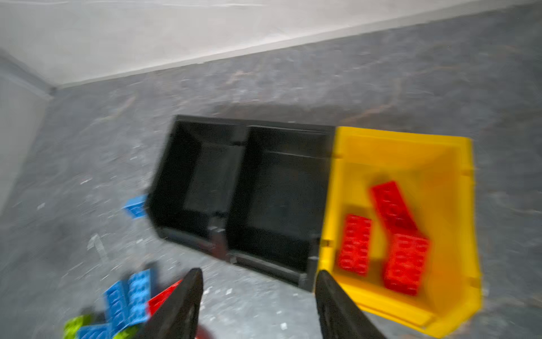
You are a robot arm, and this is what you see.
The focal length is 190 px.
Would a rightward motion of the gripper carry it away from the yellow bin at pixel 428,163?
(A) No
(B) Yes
A
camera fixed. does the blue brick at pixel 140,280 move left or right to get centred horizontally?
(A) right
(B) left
A
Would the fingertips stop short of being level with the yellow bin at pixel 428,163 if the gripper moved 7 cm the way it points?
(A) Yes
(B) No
A
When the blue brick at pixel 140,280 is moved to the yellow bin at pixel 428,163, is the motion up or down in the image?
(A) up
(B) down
A
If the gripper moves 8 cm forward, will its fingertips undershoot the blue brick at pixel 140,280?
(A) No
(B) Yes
B
